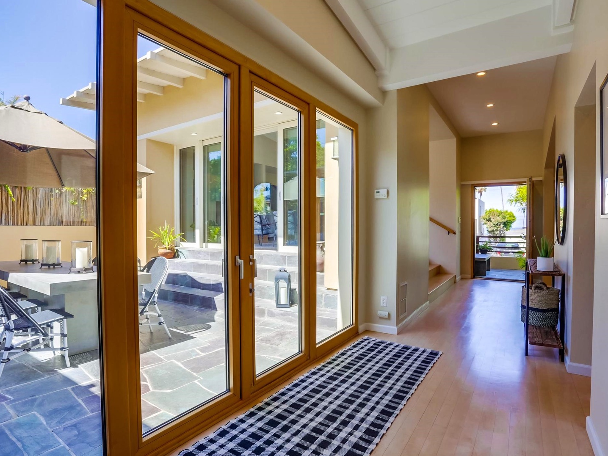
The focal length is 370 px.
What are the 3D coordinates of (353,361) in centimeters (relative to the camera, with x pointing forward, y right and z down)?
(318, 42, 115)

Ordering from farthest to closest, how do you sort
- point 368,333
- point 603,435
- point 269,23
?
point 368,333 > point 269,23 > point 603,435

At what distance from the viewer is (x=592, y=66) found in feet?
7.27

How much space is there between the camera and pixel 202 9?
1997 mm

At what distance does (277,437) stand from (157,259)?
3.87 ft

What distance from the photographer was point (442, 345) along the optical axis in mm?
3670

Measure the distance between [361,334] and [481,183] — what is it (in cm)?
551

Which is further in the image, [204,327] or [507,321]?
[507,321]

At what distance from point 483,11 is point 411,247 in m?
2.48

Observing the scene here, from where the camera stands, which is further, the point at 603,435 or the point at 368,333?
the point at 368,333

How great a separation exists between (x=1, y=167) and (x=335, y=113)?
2.68m

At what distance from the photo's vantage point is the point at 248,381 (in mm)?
2403

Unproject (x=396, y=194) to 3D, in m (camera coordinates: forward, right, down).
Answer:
(3.96, 0.99, -0.36)

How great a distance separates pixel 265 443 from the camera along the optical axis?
195 centimetres

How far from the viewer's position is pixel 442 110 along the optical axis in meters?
5.99

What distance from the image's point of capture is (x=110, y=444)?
1575mm

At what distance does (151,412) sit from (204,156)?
1451 mm

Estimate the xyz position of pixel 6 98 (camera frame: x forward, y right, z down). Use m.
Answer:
(1.34, -1.13, -0.49)

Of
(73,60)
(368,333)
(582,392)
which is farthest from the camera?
(368,333)

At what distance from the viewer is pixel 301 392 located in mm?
2563

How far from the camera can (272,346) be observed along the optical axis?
9.00 feet

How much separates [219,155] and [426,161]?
3639mm

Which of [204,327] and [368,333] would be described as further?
[368,333]
